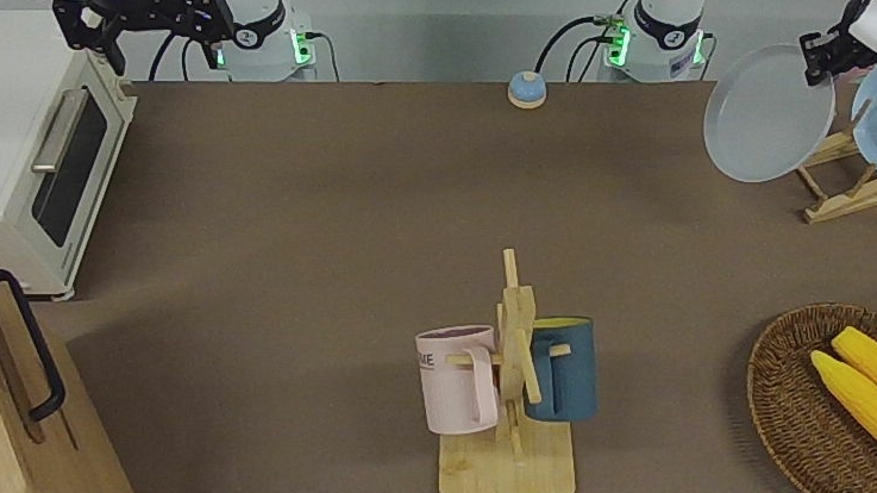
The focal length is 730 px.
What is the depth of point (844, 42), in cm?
81.2
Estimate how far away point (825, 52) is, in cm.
86.5
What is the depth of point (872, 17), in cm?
71.2
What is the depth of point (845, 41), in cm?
80.8
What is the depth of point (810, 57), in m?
0.83
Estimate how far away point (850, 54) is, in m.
0.82
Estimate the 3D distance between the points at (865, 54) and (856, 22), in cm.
13.5
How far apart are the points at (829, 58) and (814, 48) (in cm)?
4.6
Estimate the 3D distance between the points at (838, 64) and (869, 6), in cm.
14.6
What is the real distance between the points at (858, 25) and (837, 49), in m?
0.12
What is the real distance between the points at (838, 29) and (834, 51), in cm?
3.1
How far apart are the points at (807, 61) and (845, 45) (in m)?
0.04
